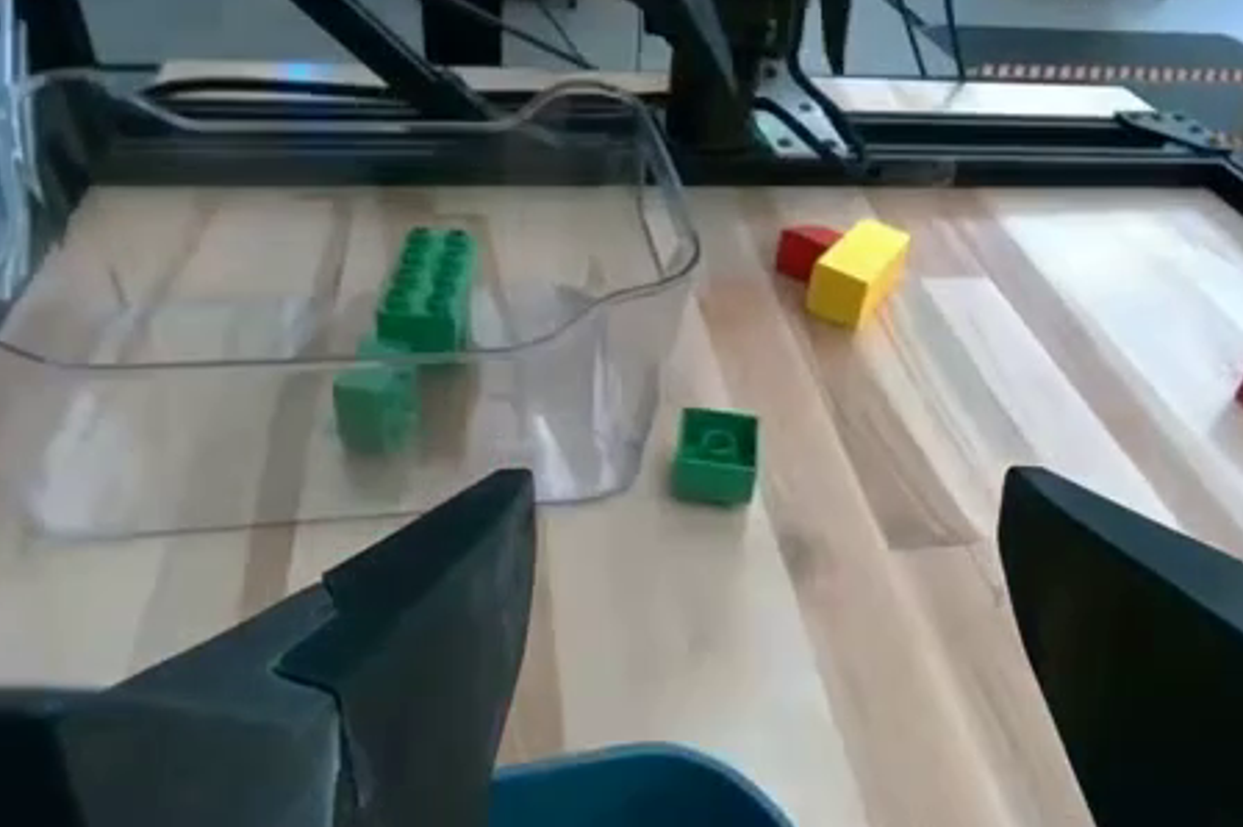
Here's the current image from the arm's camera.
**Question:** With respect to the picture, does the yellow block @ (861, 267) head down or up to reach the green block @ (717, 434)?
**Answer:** Down.

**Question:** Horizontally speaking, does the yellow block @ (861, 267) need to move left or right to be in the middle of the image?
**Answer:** Left.

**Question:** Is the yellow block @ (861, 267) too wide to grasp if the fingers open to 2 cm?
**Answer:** Yes.

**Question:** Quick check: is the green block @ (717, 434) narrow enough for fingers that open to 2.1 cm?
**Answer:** No.

